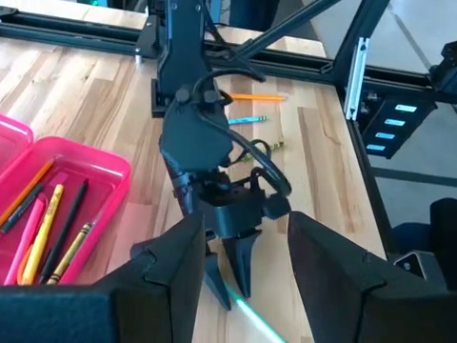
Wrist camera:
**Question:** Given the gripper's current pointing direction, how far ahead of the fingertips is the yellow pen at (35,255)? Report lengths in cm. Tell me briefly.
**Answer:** About 19.4 centimetres.

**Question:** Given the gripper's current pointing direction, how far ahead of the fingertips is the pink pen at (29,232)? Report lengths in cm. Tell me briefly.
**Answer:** About 21.8 centimetres.

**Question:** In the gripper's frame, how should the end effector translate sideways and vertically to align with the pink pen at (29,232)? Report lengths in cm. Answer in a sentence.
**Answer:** The gripper should go 24.0 centimetres to the left and 13.3 centimetres down.

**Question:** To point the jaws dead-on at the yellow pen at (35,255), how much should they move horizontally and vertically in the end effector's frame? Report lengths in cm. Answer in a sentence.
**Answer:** Move the gripper 22.1 centimetres to the left and 14.8 centimetres down.

